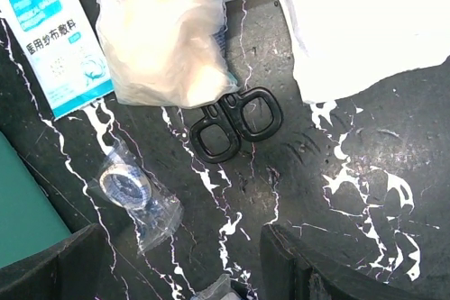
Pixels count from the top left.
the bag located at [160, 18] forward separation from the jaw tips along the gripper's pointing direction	9.0 centimetres
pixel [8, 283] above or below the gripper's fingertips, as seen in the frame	below
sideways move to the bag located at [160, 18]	1.0 centimetres left
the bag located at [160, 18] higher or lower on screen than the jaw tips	higher
